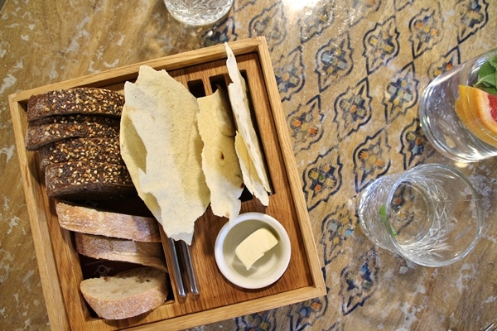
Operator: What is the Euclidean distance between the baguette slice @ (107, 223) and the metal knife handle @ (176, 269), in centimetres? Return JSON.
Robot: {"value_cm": 7.6}
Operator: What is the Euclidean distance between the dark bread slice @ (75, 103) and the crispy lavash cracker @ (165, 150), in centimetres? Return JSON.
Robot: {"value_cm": 8.6}
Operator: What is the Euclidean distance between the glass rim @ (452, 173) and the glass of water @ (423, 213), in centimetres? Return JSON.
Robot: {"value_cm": 6.6}
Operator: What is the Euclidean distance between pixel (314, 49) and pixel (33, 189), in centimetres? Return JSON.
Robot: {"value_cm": 31.3}
